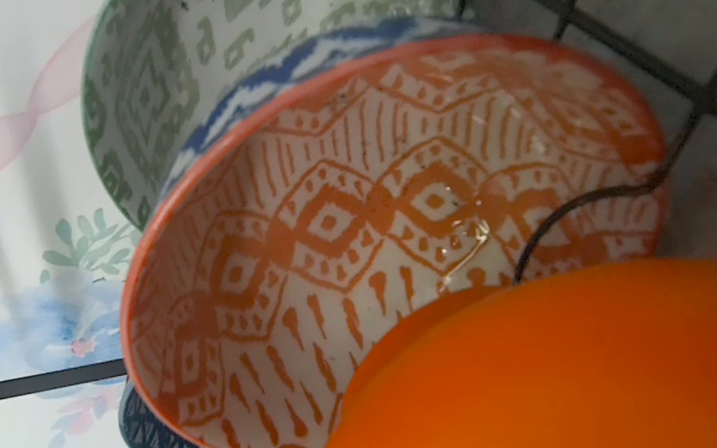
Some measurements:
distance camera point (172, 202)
approximately 9.2 centimeters

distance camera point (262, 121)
approximately 9.1 centimeters

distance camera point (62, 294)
approximately 40.9 centimeters

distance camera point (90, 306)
approximately 42.9 centimeters

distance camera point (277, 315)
approximately 16.2 centimeters

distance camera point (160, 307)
approximately 11.9 centimeters

